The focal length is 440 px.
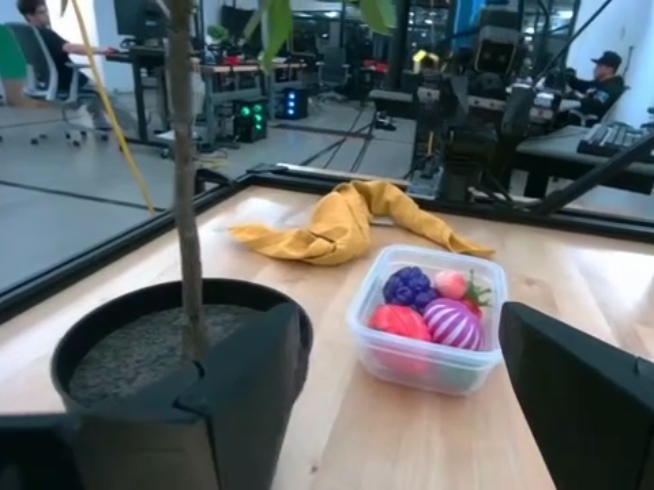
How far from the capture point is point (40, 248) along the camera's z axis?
207.1cm

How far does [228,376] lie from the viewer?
0.069 m

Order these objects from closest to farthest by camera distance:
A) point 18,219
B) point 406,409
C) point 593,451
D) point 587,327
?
point 593,451, point 406,409, point 587,327, point 18,219

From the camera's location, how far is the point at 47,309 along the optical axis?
1.384 ft

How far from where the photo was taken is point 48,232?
2.243 metres

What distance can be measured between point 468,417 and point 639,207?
27.51 inches

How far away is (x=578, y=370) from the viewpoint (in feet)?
0.232

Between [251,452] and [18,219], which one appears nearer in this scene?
[251,452]

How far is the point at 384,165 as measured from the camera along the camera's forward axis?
110.53 inches

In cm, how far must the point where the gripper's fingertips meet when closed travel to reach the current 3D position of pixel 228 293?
19.4

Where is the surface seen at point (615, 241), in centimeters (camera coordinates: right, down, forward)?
(43.4, -0.5, 62.7)

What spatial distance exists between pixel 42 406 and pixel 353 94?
426.2 centimetres

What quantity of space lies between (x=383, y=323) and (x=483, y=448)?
0.114 m

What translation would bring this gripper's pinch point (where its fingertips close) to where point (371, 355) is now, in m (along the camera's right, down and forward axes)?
(0.014, 0.063, 0.220)

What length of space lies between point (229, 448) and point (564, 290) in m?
0.503

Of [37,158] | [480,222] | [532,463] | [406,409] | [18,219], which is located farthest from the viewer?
[37,158]

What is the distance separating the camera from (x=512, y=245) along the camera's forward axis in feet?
1.951

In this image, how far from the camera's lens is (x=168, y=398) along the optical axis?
6.3 cm

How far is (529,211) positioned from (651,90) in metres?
4.175

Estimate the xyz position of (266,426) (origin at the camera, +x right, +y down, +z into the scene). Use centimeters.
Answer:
(-1.1, 3.3, 8.1)

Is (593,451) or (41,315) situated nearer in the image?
(593,451)

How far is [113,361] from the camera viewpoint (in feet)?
0.771

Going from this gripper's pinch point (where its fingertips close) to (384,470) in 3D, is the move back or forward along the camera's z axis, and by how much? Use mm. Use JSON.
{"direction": "forward", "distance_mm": 160}

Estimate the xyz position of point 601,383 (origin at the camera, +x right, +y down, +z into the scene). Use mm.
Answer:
(43, 22, 65)

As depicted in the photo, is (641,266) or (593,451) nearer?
(593,451)

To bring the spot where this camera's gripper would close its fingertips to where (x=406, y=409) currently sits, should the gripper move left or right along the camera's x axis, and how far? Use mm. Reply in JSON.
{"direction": "right", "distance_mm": 39}

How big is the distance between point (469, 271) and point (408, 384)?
145 millimetres
